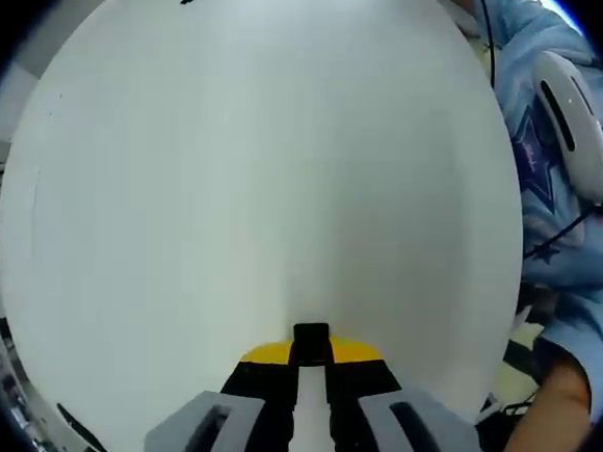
Q1. Say the depth of the surface at 393,227.
A: 2 in
B: 3 in
C: 5 in
A1. C

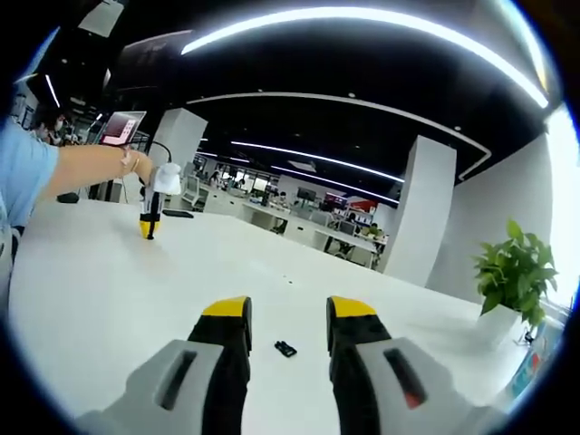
Q2. Say the depth of the surface at 178,196.
A: 73 in
B: 128 in
A2. B

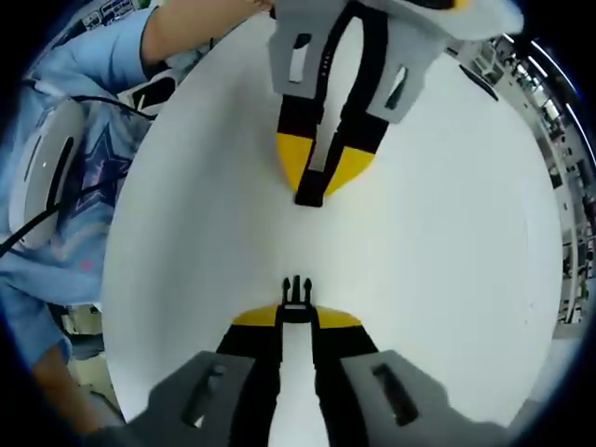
Q3. Say the depth of the surface at 371,147.
A: 4 in
B: 3 in
A3. A

